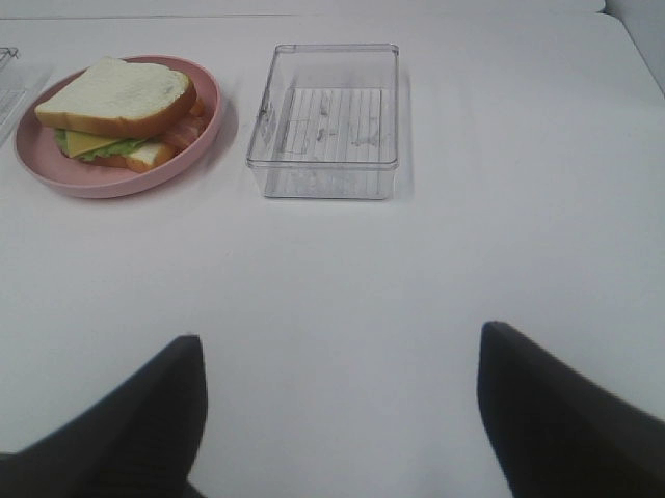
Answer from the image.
In the depth comparison of pixel x=258, y=452 and pixel x=623, y=131, the closer one is pixel x=258, y=452.
In the depth comparison of pixel x=74, y=30 and the sandwich at x=118, y=108, the closer one is the sandwich at x=118, y=108.
In the depth comparison of pixel x=397, y=334 and pixel x=102, y=479, the closer one is pixel x=102, y=479.
From the viewpoint of this photo, pixel x=102, y=136 is 50.3 cm away.
In this image, the depth of pixel x=163, y=225 is roughly 47.0 cm.
The distance separating the sandwich at x=118, y=108 and pixel x=102, y=136 is roughly 3.6 cm.
Pixel x=163, y=225 lies at a distance from pixel x=258, y=452 of about 22.4 cm.
